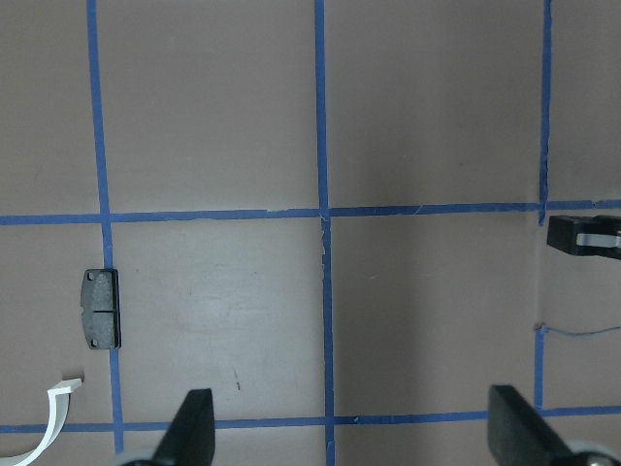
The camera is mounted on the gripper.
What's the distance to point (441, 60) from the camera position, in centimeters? 48.1 cm.
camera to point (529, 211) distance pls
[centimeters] 49.7 cm.
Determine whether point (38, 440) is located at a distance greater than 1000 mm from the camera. No.
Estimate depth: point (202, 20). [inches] 18.6 in.
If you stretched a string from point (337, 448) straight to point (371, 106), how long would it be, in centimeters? 38.8 cm.
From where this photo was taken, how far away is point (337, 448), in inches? 20.4 in.
